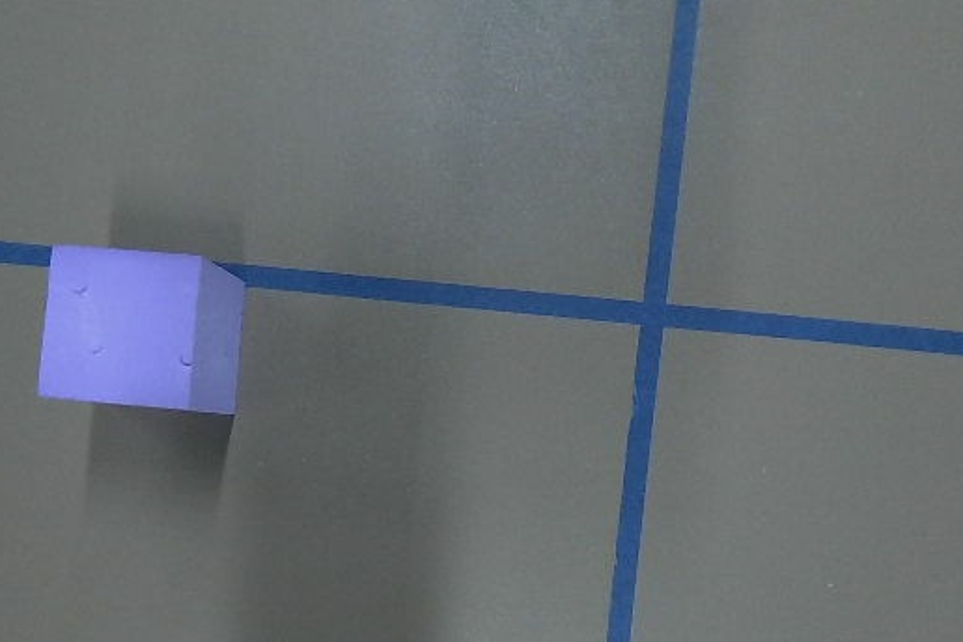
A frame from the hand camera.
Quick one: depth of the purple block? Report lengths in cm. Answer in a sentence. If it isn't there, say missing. It's roughly 33.6 cm from the lens.
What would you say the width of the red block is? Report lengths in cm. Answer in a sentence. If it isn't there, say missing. missing
